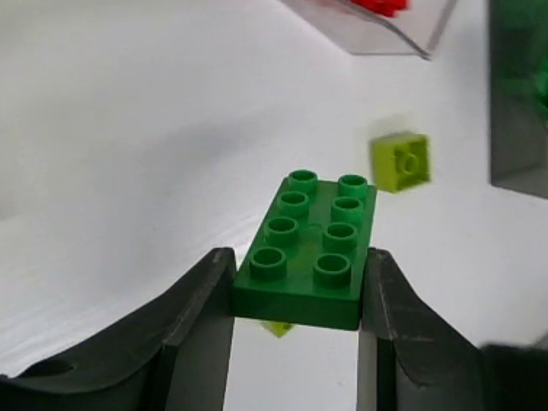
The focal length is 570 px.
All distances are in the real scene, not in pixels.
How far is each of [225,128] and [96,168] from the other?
0.234 feet

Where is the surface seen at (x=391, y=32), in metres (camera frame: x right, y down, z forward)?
(0.071, -0.105, 0.343)

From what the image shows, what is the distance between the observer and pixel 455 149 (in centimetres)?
40.7

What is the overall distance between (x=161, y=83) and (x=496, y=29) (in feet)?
0.813

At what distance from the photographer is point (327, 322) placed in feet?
0.451

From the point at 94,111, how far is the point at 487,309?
343 mm

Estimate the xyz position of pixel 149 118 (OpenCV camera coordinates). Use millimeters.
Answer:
(-63, -44, 294)

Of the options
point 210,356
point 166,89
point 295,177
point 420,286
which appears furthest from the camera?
point 420,286

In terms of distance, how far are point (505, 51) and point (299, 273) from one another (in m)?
0.322

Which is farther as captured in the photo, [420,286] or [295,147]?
[420,286]

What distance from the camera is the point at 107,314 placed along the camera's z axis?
303mm

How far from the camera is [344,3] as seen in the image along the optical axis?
0.304 m

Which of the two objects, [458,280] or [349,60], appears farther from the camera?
[458,280]

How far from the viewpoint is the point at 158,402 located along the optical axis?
8.3 centimetres

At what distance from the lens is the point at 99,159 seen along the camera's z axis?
0.938 ft

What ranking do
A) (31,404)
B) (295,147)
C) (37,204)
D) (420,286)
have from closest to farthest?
(31,404) < (37,204) < (295,147) < (420,286)

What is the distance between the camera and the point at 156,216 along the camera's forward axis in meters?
0.306

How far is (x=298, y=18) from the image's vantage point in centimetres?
32.5

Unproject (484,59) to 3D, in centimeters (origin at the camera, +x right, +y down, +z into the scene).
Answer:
(15.3, -10.6, 40.6)

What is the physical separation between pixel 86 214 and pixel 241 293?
0.173 metres

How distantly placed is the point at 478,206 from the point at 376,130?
0.121 meters

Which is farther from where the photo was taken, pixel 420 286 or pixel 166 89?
pixel 420 286

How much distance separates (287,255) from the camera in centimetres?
15.0
